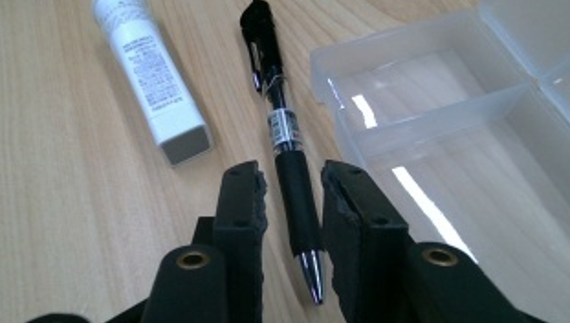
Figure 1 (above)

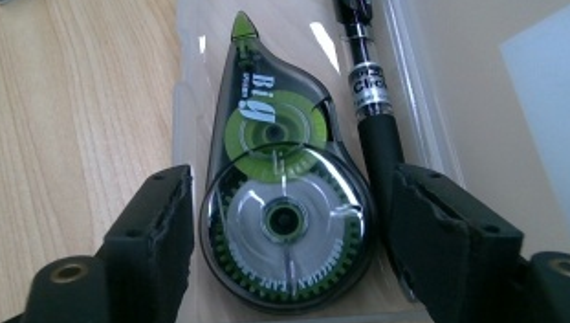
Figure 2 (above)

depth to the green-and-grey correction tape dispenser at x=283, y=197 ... 9.3 cm.
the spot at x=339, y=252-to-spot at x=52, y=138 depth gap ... 5.2 cm.
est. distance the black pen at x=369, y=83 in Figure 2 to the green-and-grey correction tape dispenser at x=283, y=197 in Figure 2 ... 5.6 cm.
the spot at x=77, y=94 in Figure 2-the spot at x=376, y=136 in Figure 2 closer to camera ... The spot at x=376, y=136 in Figure 2.
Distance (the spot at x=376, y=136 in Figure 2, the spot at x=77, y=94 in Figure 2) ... 11.4 cm.
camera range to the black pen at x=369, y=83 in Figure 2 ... 12.9 cm.
